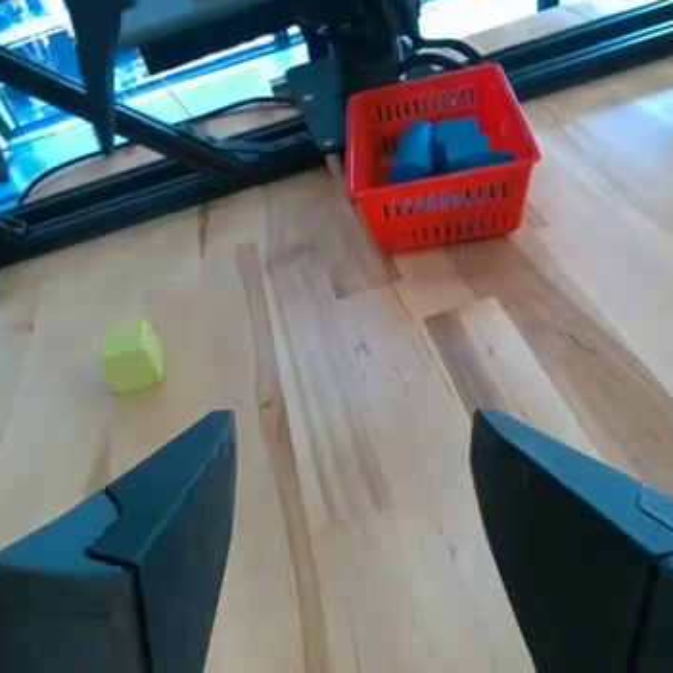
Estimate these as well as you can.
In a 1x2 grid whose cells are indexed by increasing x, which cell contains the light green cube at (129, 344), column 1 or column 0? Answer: Column 0
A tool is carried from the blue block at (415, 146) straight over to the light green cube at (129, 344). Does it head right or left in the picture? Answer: Left
